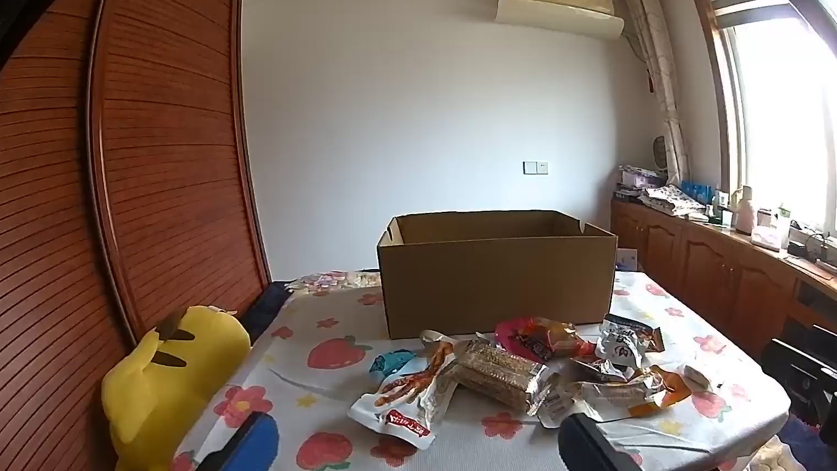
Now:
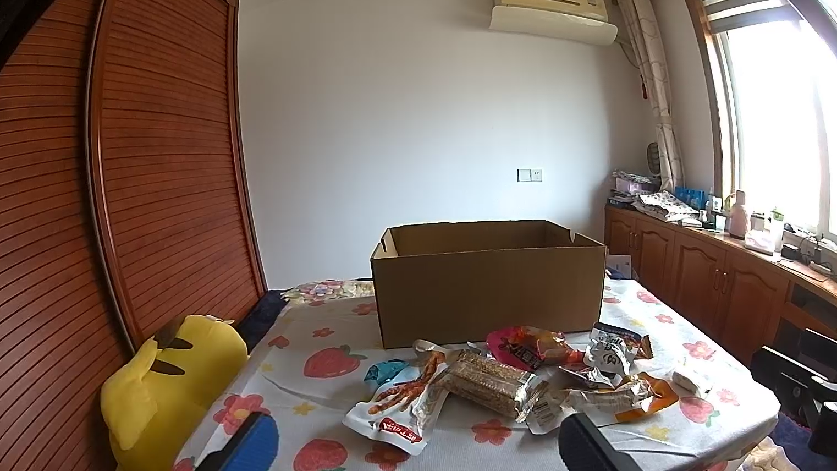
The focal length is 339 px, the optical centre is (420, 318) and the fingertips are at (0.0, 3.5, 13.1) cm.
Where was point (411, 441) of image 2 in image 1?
[419, 434]
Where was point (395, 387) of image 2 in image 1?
[402, 378]
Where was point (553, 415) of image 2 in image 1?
[565, 409]
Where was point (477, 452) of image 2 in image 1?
[487, 446]
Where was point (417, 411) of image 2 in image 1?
[425, 403]
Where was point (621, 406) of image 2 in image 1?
[634, 400]
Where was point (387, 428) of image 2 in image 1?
[394, 421]
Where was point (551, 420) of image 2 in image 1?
[562, 414]
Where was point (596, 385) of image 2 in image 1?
[608, 378]
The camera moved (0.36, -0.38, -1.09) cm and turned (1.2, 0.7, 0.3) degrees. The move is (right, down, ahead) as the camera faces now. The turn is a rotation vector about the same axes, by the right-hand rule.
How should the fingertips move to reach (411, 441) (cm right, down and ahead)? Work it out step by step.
Same point in image 1: (419, 434)
Lens distortion: small
With the camera's turn undone = (419, 434) rotated by (-1.2, -0.7, -0.3) degrees = (415, 442)
Parallax in x = 415 - 411 = 4 px, too small to triangulate
Estimated depth ≈ 27.1 cm
Right of the camera ≈ -0.7 cm
Down from the camera ≈ 10.3 cm
From the fingertips = (right, down, depth) - fingertips = (-0.7, 10.3, 27.1) - (0.0, 3.5, 13.1) = (-0.7, 6.8, 14.0) cm
Between the fingers? no
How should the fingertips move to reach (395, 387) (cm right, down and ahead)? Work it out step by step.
Same point in image 1: (402, 378)
Lens distortion: small
With the camera's turn undone = (402, 378) rotated by (-1.2, -0.7, -0.3) degrees = (398, 386)
Parallax in x = 398 - 395 = 3 px, too small to triangulate
Estimated depth ≈ 33.2 cm
Right of the camera ≈ -2.5 cm
Down from the camera ≈ 6.9 cm
From the fingertips = (right, down, depth) - fingertips = (-2.5, 6.9, 33.2) - (0.0, 3.5, 13.1) = (-2.5, 3.4, 20.1) cm
Between the fingers? no
